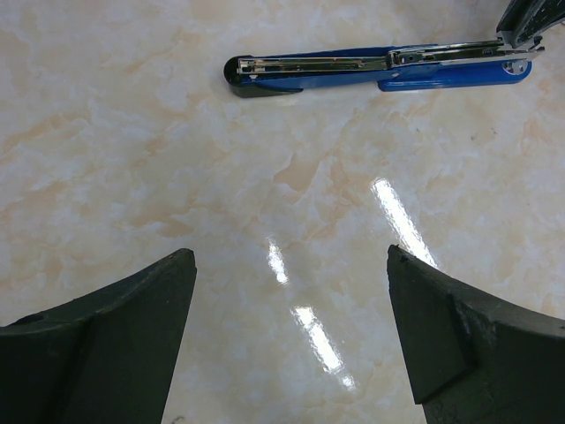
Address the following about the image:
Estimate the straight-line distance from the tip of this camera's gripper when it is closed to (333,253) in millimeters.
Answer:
151

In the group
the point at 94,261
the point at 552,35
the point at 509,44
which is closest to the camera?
the point at 94,261

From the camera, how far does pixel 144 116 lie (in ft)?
0.96

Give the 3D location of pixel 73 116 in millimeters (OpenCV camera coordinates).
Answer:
(-179, -81, 286)

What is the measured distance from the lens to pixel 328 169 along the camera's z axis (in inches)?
11.91

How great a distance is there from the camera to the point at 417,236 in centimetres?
30.3

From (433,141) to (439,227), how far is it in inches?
3.10

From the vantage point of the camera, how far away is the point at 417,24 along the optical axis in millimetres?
328

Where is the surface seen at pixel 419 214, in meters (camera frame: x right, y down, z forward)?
(0.118, 0.001, 0.306)

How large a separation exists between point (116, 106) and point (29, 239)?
0.13m

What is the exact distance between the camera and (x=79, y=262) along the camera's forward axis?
10.76 inches

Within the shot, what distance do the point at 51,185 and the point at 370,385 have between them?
30.9 cm

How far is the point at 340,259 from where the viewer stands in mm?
294

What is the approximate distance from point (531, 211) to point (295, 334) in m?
0.24

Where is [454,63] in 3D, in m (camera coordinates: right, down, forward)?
(0.145, -0.129, 0.296)

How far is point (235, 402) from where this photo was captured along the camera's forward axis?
0.893ft

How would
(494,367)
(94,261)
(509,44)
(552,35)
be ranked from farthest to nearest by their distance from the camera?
(552,35) > (509,44) > (94,261) > (494,367)

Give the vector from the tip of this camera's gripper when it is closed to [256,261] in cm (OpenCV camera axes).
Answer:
(-2.6, 2.2, 13.8)

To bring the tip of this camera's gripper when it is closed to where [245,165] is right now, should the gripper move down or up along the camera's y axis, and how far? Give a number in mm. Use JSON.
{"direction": "up", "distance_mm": 59}

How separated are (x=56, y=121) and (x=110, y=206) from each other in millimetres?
86

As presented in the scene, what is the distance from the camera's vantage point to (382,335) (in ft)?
0.95

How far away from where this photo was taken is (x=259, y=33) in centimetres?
31.2

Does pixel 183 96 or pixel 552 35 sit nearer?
pixel 183 96

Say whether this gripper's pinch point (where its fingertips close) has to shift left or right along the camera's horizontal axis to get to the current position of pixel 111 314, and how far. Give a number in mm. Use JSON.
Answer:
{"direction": "left", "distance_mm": 43}

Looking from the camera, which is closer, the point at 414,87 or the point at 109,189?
the point at 109,189

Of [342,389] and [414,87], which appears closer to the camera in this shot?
[342,389]

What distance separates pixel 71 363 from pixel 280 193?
23.6 cm
